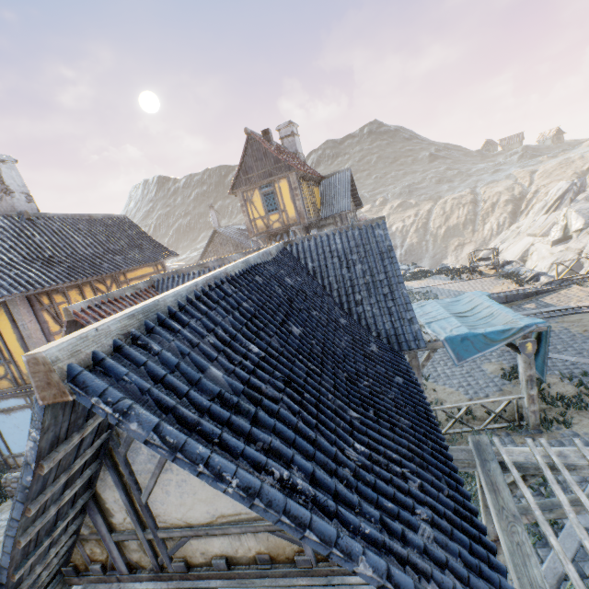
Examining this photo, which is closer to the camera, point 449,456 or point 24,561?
point 24,561

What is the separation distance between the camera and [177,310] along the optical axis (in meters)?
2.94

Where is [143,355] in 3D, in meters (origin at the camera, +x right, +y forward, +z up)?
(-1.15, 2.24, -0.47)

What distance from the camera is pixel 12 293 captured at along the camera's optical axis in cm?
838

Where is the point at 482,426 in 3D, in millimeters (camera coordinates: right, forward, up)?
(5292, 8281, -3714)

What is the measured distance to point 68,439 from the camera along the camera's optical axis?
7.14 feet

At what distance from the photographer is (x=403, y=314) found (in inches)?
284

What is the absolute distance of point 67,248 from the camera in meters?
11.8

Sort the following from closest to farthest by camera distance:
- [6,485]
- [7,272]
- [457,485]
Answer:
[457,485]
[7,272]
[6,485]

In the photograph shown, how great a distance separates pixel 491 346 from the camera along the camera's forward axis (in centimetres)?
749

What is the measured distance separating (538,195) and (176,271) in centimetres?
6756

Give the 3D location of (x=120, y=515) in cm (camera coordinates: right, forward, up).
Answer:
(-189, 319, -240)

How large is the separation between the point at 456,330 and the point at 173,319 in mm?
7418

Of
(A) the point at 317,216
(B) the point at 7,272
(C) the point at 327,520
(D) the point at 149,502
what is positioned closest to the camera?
(C) the point at 327,520

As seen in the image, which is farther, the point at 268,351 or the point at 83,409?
the point at 268,351

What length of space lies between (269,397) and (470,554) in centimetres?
220

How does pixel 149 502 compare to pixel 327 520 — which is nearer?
pixel 327 520

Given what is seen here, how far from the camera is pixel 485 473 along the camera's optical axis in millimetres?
3883

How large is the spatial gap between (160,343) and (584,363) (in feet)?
43.9

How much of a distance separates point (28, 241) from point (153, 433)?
12849 millimetres

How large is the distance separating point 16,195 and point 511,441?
18.9 m

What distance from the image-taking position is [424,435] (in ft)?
13.0

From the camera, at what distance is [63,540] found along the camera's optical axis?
9.68 feet
